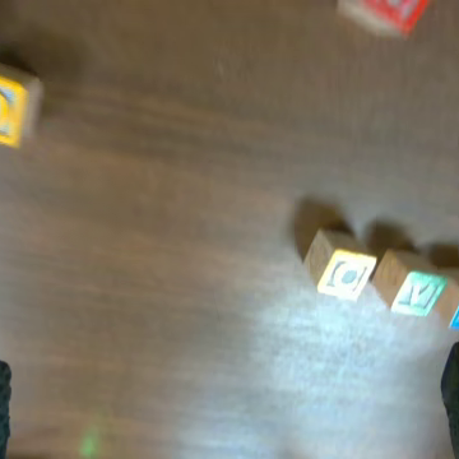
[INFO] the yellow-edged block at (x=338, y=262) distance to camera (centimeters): 25.5
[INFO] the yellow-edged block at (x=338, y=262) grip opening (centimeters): 4.1
